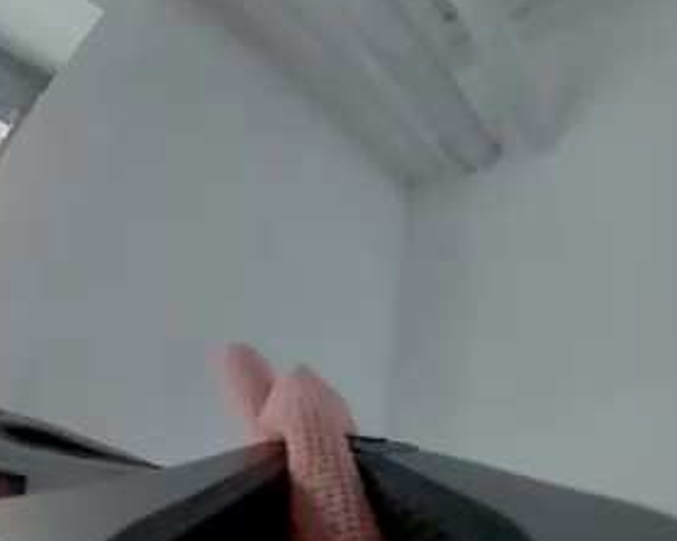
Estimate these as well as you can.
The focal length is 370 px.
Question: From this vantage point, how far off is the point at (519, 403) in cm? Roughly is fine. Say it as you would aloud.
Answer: Eighty-three centimetres

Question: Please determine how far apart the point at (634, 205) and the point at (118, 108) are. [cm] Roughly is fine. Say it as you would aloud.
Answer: One hundred nineteen centimetres

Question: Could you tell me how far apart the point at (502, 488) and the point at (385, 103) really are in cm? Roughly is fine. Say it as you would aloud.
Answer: One hundred eight centimetres

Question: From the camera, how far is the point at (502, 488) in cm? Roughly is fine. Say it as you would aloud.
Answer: Seven centimetres

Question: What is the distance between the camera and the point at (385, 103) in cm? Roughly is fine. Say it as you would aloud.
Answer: One hundred centimetres

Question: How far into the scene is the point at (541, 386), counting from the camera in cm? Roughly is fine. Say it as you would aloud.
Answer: Eighty-one centimetres

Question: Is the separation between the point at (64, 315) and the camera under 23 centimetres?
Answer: No

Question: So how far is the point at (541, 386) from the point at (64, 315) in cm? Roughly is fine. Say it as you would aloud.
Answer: One hundred centimetres

